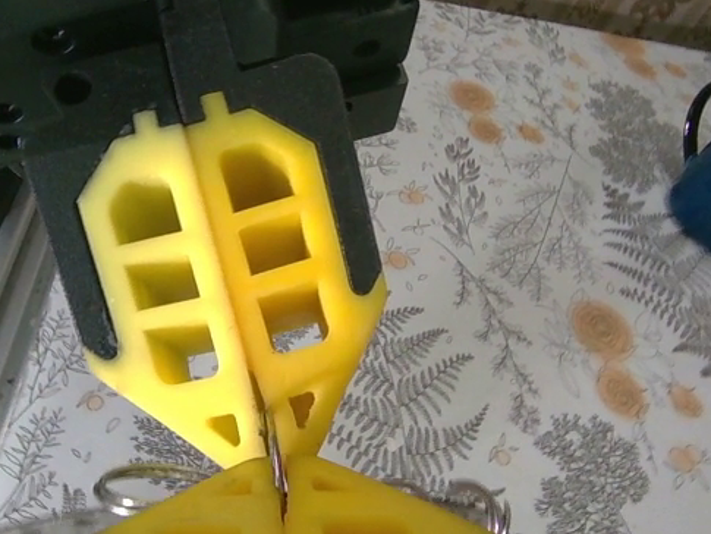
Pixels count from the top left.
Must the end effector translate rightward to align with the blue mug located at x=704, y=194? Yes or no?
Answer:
Yes
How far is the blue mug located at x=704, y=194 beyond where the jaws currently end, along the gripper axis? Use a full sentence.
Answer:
To be level with the blue mug located at x=704, y=194, the gripper must still advance 30.0 cm.
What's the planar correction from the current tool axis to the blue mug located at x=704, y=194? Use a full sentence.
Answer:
In the gripper frame, pointing the fingers straight at the blue mug located at x=704, y=194 calls for a shift of 29.6 cm right and 4.7 cm down.
